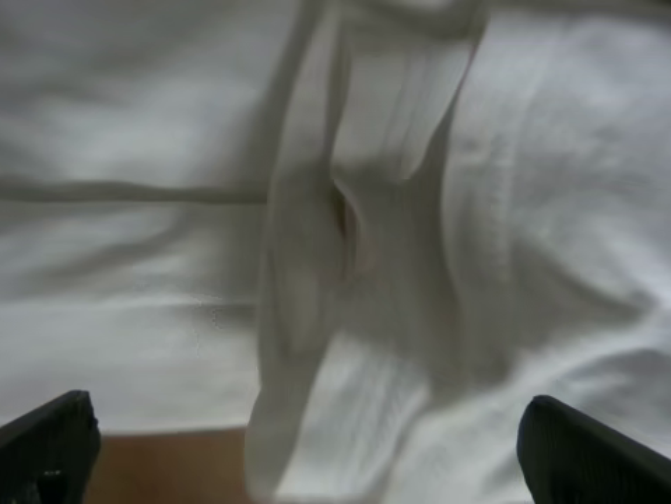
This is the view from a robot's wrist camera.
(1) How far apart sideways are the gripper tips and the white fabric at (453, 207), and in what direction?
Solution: right 4.4 cm
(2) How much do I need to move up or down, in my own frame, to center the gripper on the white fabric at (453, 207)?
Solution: up 2.6 cm
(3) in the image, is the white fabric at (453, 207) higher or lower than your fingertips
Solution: higher
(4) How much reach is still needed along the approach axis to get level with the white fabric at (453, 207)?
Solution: ~5.9 cm
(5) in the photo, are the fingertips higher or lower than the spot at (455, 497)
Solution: higher
